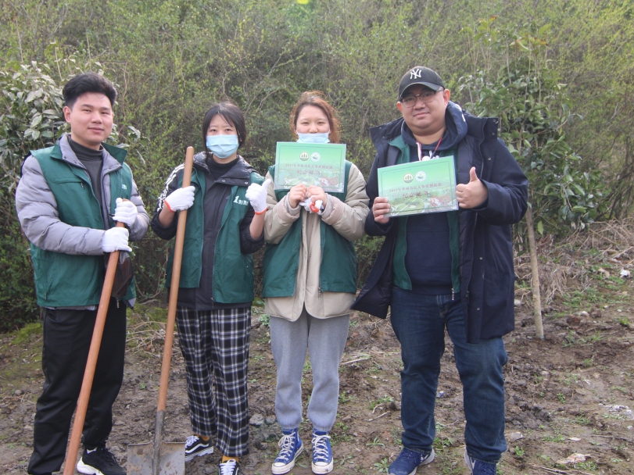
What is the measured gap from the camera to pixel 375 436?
353cm

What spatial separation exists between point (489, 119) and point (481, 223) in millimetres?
507

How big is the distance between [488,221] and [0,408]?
3.67 meters

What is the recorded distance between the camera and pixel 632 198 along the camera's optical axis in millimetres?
7903

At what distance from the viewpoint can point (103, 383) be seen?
2.87m

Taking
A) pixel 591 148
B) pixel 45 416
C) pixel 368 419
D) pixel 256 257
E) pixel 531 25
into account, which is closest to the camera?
pixel 45 416

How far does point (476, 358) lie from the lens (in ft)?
8.80

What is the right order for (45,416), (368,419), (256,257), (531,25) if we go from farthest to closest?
(256,257) → (531,25) → (368,419) → (45,416)

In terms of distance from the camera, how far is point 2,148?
12.8ft

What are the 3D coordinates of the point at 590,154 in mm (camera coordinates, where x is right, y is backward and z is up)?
(3667, -7520, 1119)

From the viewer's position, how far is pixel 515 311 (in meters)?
6.01

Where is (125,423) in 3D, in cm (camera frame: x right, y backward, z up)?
(-135, -377, -131)

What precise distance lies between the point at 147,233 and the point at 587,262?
519 centimetres

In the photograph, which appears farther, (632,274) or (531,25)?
(632,274)

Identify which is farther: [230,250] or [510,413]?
[510,413]

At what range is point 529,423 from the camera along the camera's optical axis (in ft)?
12.2

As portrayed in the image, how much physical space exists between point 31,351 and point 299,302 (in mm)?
3192

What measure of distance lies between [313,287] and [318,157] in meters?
0.70

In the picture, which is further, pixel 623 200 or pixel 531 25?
pixel 623 200

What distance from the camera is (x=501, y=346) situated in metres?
2.73

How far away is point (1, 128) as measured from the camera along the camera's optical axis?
12.8 feet

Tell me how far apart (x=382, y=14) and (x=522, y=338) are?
17.9 ft

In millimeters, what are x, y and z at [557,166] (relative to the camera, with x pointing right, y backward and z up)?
(2110, -4904, 629)
